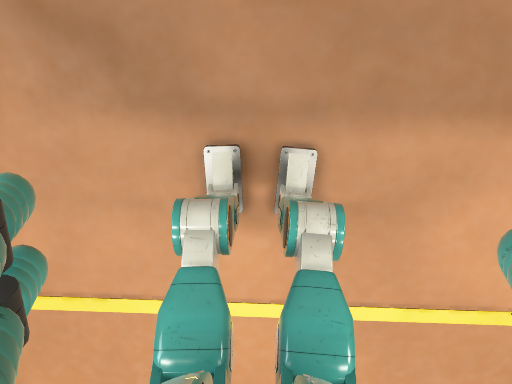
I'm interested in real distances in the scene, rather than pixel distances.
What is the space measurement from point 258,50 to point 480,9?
1.753 ft

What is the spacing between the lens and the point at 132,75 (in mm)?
1104

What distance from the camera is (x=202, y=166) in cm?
119.3

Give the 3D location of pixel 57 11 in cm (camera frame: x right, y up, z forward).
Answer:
(-47.9, 43.6, 105.0)

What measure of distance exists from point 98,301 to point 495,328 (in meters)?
1.256

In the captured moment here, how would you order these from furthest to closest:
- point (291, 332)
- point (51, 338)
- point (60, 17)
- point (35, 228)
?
point (51, 338), point (35, 228), point (60, 17), point (291, 332)

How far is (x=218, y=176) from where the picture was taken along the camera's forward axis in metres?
1.157

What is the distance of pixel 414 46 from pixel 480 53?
0.164 m

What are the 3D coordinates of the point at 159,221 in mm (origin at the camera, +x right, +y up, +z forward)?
(-279, -85, 1259)

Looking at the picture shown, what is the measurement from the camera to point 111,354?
1449 mm

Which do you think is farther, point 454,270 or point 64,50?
point 454,270

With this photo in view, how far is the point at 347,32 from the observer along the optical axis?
1.056 meters

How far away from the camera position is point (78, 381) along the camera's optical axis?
1.497 metres

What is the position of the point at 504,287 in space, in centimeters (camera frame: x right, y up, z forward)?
(75.5, -29.0, 132.2)

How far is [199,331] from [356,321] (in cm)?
87.7

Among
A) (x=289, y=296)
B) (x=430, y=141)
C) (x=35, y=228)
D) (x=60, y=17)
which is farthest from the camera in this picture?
(x=35, y=228)

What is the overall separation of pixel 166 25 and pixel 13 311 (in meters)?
1.057

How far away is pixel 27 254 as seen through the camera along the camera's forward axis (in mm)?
126

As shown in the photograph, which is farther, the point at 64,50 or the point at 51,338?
the point at 51,338

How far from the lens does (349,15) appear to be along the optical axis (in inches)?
41.01

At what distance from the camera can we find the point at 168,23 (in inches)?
41.58

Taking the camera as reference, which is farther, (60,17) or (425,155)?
(425,155)

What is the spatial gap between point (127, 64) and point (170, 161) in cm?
27.1
